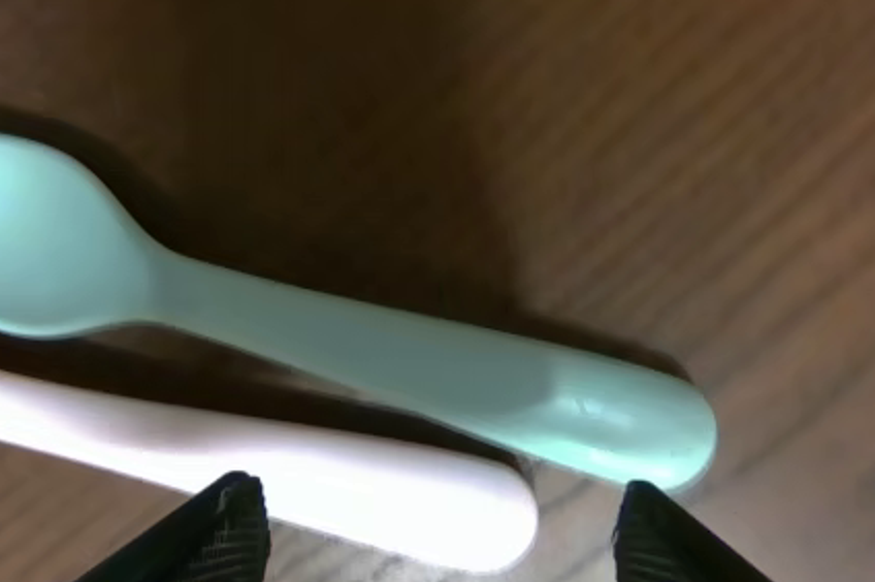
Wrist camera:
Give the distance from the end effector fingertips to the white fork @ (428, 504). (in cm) 3.4
